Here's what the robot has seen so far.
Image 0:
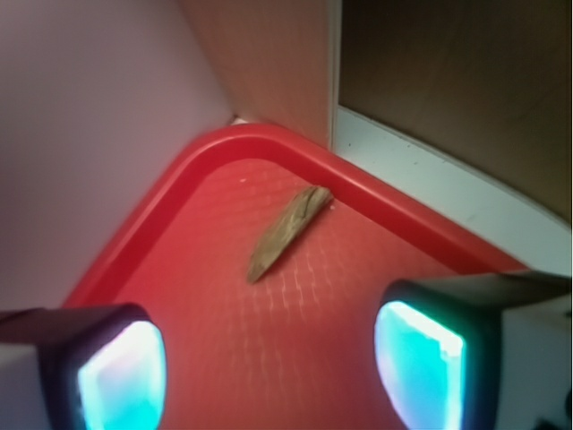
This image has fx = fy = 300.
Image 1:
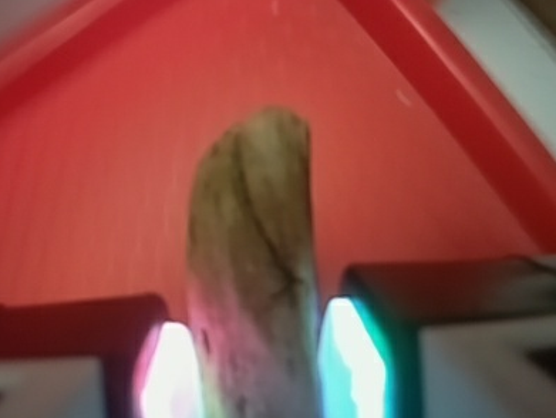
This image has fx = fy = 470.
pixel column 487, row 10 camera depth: 6.9 inches
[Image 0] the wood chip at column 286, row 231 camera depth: 6.1 inches
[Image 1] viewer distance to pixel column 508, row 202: 6.5 inches
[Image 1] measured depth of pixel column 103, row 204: 6.2 inches
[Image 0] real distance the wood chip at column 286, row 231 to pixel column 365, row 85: 4.0 inches
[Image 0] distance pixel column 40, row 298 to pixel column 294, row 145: 6.7 inches
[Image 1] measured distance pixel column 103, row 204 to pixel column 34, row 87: 1.9 inches
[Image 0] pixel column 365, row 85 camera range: 6.9 inches
